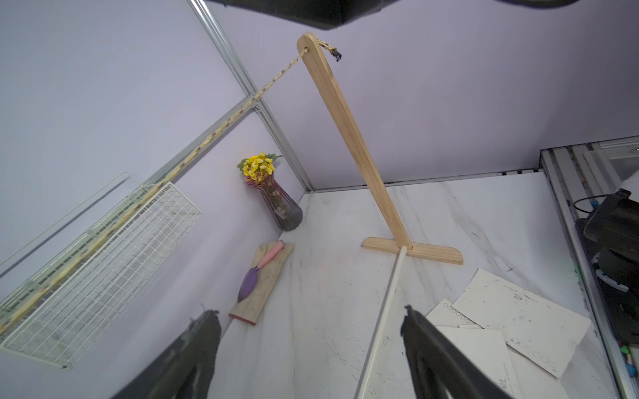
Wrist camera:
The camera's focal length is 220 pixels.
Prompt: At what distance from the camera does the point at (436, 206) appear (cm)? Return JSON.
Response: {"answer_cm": 58.8}

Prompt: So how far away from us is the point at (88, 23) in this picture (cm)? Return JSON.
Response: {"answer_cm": 44.7}

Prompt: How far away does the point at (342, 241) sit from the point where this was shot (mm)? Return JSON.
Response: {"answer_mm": 654}

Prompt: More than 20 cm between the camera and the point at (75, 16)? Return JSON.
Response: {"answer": true}

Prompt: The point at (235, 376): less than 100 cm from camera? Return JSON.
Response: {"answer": true}

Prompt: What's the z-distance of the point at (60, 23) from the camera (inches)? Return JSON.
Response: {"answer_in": 16.4}

